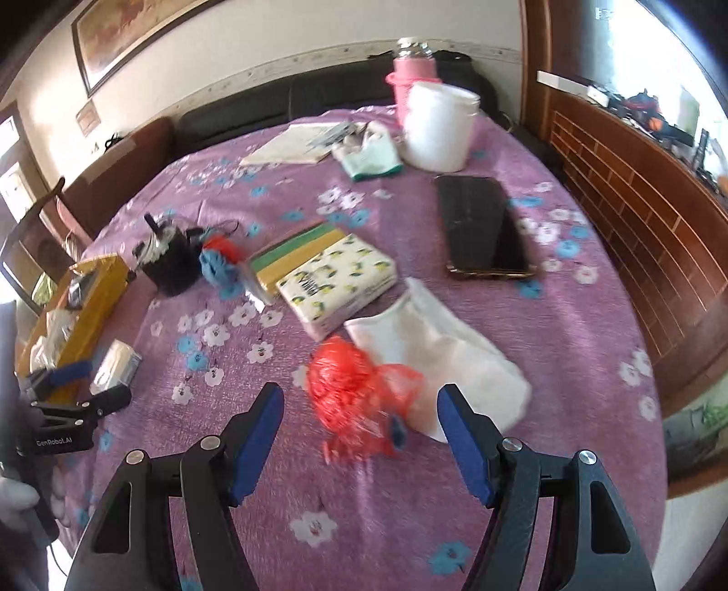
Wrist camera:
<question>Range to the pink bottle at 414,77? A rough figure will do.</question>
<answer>32 centimeters</answer>
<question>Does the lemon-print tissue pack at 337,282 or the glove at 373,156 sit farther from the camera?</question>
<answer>the glove</answer>
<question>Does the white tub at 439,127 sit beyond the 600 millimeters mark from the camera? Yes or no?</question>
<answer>no</answer>
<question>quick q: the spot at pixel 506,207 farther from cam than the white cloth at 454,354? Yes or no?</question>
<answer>yes</answer>
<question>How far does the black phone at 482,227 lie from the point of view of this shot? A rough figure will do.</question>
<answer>23 centimeters</answer>
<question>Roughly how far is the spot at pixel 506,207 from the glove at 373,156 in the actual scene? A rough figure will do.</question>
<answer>17 centimeters</answer>
